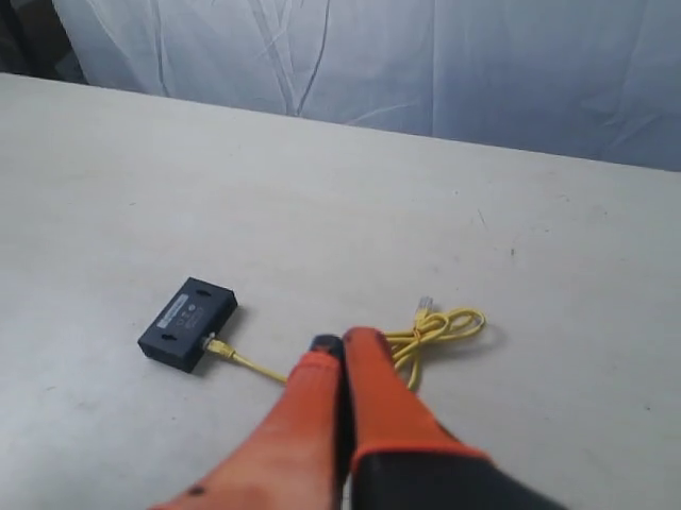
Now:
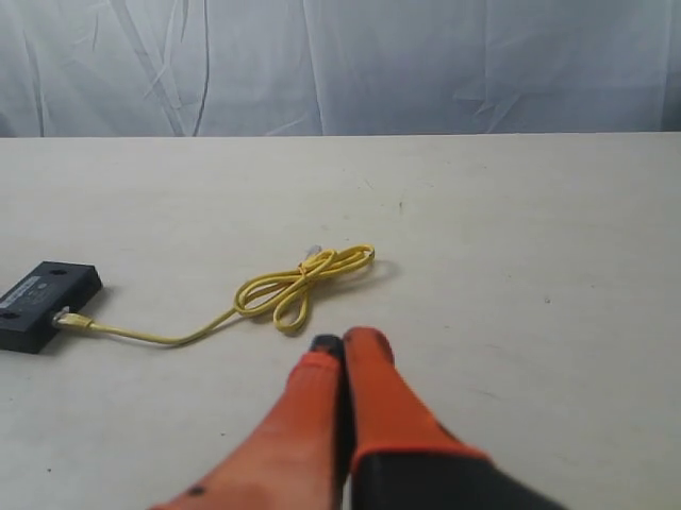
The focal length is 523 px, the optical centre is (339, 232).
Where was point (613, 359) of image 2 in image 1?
out of view
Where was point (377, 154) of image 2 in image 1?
[491, 175]
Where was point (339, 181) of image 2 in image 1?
[452, 207]
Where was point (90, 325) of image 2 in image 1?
[233, 356]
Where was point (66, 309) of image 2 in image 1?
[212, 335]
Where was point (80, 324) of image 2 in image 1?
[225, 354]
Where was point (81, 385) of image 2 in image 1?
[228, 414]
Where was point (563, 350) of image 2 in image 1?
[652, 467]
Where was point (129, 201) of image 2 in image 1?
[252, 200]
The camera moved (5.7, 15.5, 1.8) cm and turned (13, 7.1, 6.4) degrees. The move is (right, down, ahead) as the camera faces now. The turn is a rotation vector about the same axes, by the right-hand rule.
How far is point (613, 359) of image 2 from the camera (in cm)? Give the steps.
In image 1: out of view, so can't triangulate
Estimated depth ~ 33.5 cm
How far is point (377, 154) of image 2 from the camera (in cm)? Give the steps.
In image 1: (491, 175)
Lens distortion: small
With the camera's turn undone = (491, 175) rotated by (-13, -7.1, -6.4) degrees = (422, 281)
Parallax in y = 281 - 154 = 127 px
Pixels from centre = 281 - 232 = 49 px
Depth = (focal length * move down - pixels from centre * move ahead) / parallax = (523 * 15.5 - 49 * 1.8) / 127 = (8106.5 - 88.2) / 127 = 8018.3 / 127 = 63.1 cm
